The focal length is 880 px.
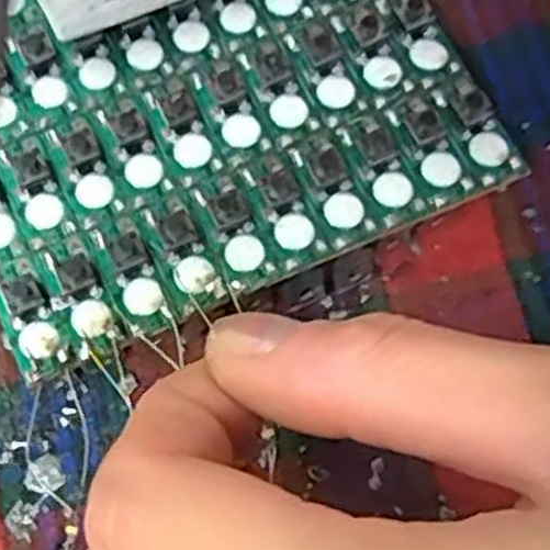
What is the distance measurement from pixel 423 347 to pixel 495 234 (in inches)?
2.69

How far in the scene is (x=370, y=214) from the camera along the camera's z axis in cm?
15.7

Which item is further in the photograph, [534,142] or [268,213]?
[534,142]

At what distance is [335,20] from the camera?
0.566 ft

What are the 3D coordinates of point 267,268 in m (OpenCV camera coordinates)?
(-0.002, -0.001, 0.152)

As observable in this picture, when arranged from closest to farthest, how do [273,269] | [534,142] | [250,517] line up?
[250,517] < [273,269] < [534,142]

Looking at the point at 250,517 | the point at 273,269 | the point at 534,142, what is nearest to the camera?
the point at 250,517

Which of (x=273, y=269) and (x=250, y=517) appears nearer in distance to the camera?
(x=250, y=517)

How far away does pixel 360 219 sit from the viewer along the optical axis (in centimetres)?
15.6

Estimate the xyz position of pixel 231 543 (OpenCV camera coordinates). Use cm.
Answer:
(-0.5, 2.8, 8.9)

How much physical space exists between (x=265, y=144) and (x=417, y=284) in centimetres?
3.9

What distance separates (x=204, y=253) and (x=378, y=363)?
0.168 feet

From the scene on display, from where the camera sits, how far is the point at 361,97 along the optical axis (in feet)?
0.545

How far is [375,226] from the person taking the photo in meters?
0.156

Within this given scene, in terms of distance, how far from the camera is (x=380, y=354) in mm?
111

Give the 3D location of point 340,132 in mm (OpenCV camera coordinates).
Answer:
(11, -25, 163)

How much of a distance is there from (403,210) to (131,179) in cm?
4.8

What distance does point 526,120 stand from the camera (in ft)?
0.597

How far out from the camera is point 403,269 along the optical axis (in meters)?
0.169

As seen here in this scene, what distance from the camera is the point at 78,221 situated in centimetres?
15.4

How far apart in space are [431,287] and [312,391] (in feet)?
0.202

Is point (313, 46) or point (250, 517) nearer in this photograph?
point (250, 517)

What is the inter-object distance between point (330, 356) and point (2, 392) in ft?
0.236
